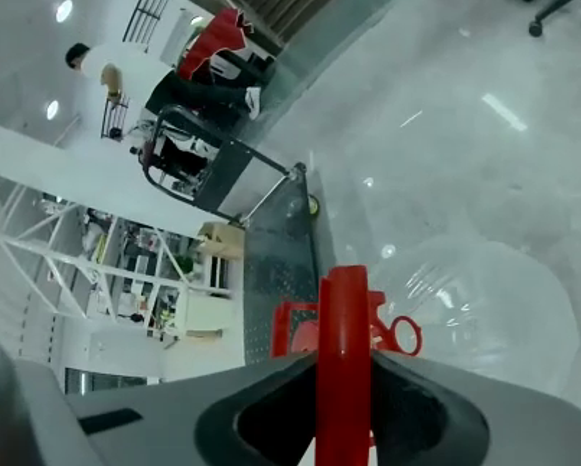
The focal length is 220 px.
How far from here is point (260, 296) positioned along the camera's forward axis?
108.7 cm

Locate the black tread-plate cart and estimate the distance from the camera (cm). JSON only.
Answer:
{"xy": [276, 250], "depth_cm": 105.9}

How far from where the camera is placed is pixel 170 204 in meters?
1.77

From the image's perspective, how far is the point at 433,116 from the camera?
709 millimetres

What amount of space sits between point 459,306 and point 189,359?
3.42m

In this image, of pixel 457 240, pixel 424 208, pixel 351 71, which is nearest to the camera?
pixel 457 240

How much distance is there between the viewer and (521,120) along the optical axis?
41.4cm

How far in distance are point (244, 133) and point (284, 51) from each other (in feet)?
3.91

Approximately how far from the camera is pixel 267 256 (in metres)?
1.12

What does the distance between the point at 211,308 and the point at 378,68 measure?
1944 mm

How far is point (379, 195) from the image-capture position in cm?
84.1

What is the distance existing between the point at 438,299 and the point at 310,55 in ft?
5.63

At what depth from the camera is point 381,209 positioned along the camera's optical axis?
81.7 centimetres

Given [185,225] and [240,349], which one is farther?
[185,225]

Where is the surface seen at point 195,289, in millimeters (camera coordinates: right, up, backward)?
(-780, -440, -1750)

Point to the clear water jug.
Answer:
(498, 305)

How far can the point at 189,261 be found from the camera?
2.06 m

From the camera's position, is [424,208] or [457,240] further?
[424,208]

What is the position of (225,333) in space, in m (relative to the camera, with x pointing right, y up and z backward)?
(-0.597, -0.868, -1.847)
